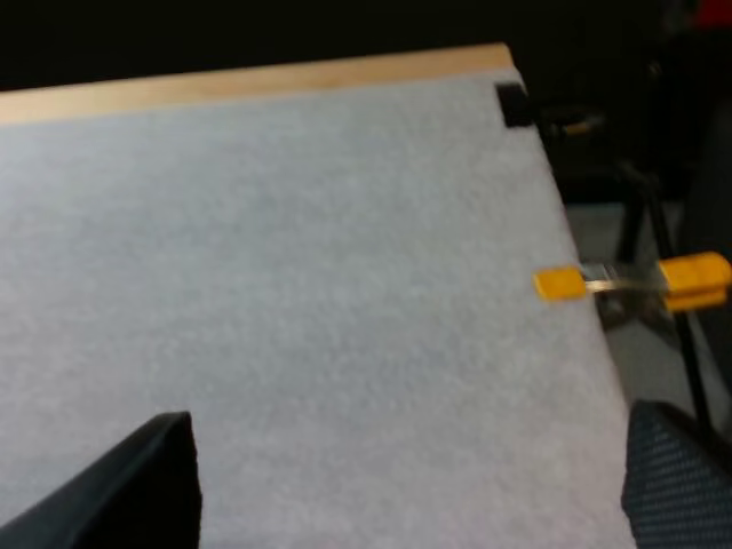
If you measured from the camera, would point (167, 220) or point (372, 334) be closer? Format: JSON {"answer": "point (372, 334)"}
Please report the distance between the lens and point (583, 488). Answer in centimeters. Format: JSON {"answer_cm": 41.2}
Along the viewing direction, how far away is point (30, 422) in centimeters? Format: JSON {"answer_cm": 47.6}
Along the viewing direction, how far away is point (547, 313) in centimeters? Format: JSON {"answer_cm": 49.4}
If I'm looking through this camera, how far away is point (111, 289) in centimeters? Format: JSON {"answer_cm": 54.1}
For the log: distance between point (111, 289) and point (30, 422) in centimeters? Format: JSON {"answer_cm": 11.5}
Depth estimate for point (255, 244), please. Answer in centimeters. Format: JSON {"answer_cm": 55.7}
